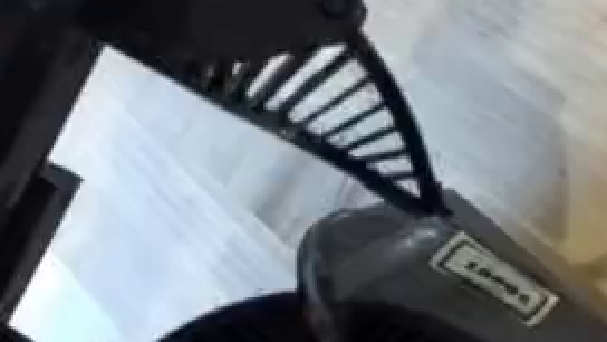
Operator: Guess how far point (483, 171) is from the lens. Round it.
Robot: Close to 0.32 m.
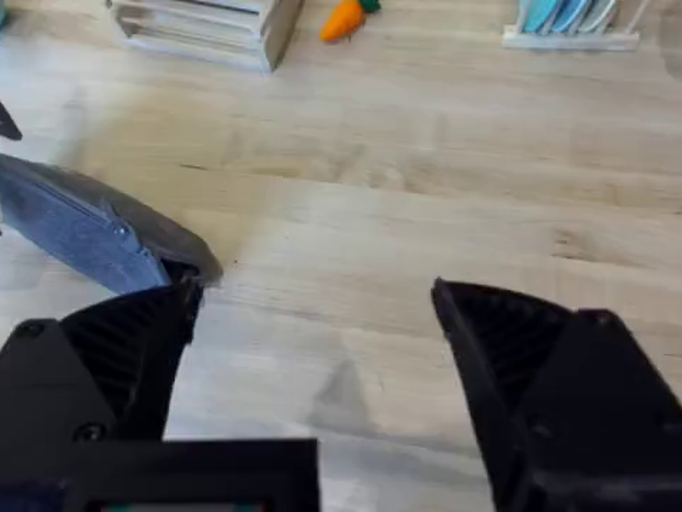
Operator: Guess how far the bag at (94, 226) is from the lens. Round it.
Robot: Close to 0.43 m.
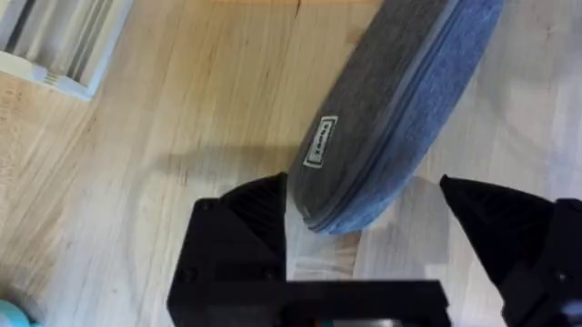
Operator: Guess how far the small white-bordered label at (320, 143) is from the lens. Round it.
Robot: Close to 0.23 m.
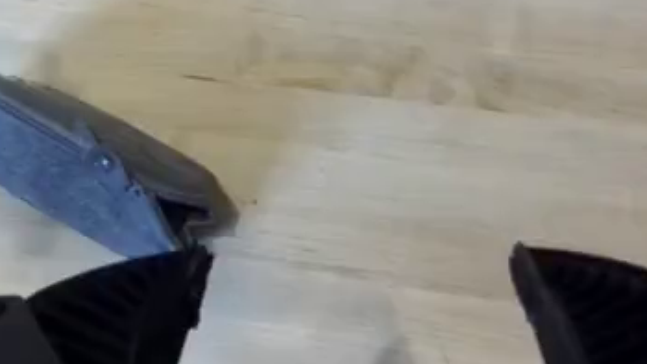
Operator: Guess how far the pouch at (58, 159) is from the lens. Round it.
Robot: Close to 0.45 m.
